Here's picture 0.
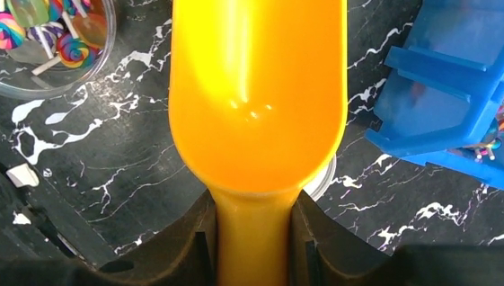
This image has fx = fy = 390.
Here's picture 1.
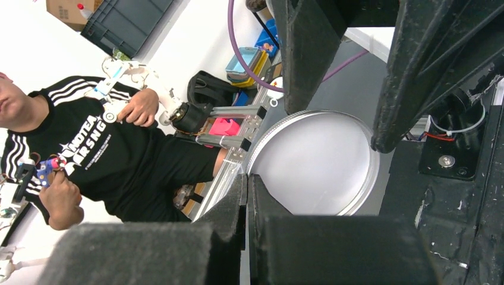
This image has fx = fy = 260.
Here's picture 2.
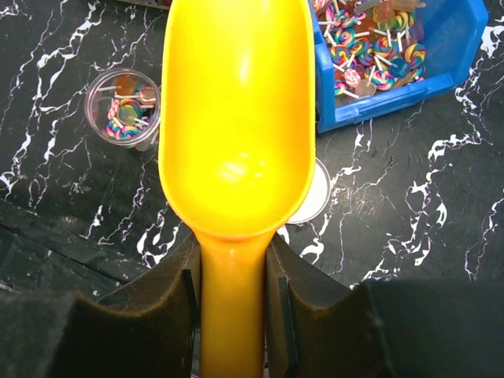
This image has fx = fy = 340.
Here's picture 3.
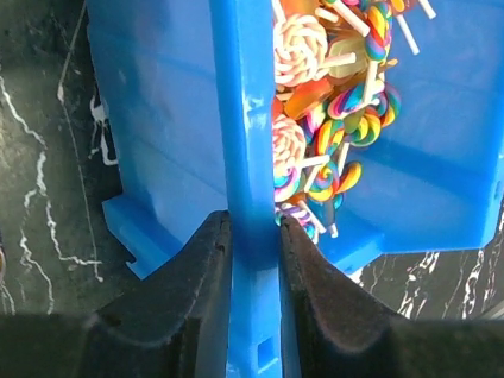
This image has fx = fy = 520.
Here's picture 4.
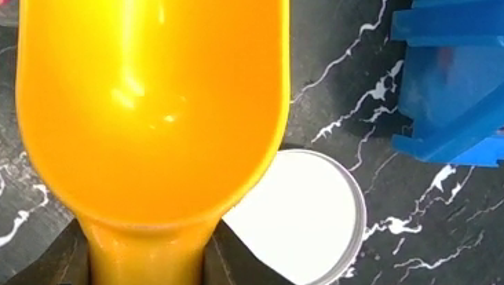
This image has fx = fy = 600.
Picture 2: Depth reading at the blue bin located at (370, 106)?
35.9 cm

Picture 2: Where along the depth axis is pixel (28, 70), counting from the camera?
43.4 cm

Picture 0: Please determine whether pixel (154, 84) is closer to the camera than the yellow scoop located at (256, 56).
no

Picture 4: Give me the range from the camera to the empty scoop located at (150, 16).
14.6 cm

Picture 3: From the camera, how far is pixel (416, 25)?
23.0 cm

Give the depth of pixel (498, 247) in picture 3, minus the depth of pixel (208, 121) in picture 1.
-33.7 cm

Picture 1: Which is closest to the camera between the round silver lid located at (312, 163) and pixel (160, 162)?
the round silver lid located at (312, 163)

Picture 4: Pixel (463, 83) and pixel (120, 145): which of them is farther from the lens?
pixel (463, 83)

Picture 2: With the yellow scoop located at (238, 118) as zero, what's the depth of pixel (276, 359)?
-4.8 cm

